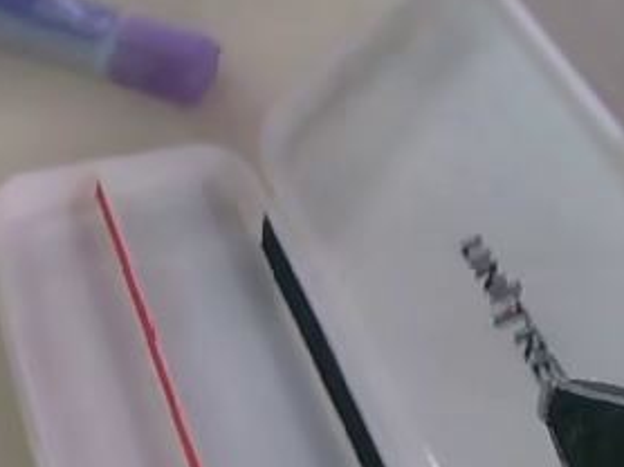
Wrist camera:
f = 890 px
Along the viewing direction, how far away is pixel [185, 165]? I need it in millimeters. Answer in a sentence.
By my estimate, pixel [185, 165] is 297 millimeters from the camera.

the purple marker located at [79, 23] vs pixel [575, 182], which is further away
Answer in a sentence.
Out of the purple marker located at [79, 23] and pixel [575, 182], the one further from the camera is the purple marker located at [79, 23].

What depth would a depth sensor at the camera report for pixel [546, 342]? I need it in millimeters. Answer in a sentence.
Seen from the camera, pixel [546, 342] lies at a depth of 224 millimeters.

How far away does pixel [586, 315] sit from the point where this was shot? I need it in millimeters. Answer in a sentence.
Along the camera's viewing axis, pixel [586, 315] is 218 millimeters out.

